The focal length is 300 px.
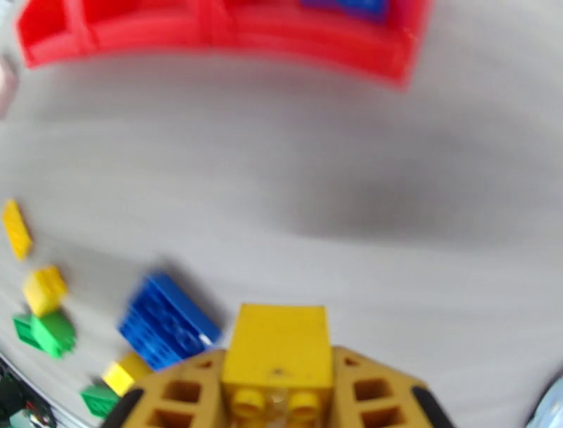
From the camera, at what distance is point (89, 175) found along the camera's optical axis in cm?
20.5

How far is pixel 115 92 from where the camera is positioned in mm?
199

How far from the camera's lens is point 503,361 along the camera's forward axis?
0.16 meters

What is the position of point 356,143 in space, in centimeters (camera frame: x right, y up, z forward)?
(4.8, 4.6, 17.6)

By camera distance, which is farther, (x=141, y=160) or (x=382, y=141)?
(x=141, y=160)

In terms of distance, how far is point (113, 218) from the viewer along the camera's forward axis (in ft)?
0.66

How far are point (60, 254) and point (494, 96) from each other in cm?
39.3

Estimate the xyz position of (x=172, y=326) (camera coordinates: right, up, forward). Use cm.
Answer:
(-7.2, -7.4, 18.0)

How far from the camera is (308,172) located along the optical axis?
0.592 ft

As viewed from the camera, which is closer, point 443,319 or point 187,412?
point 187,412

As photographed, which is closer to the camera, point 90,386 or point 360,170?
point 360,170

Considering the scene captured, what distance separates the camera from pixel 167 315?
178 millimetres

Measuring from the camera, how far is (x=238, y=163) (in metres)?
0.19

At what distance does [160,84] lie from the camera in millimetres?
193

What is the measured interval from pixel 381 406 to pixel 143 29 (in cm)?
22.9

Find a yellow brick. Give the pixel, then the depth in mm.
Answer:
[278, 341], 84 mm

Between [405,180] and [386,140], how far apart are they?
28mm

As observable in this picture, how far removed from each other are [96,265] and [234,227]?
129mm
